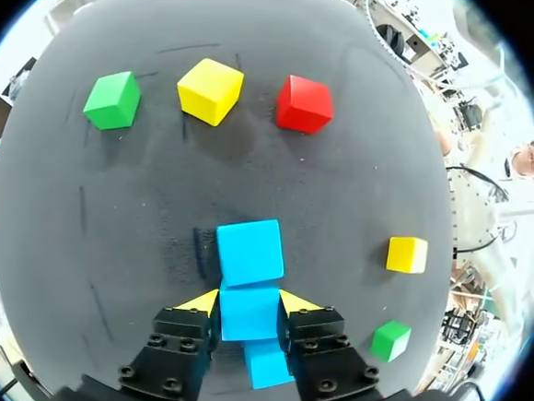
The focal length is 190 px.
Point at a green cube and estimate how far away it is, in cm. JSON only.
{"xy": [115, 95], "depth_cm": 8.2}
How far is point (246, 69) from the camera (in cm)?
12.9
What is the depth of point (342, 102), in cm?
14.5
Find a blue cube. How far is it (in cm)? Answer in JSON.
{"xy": [250, 246], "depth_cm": 9.2}
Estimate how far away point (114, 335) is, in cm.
10.0
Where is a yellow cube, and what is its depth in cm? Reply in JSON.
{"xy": [408, 252], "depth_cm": 12.0}
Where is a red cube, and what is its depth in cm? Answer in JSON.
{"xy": [304, 103], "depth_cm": 10.3}
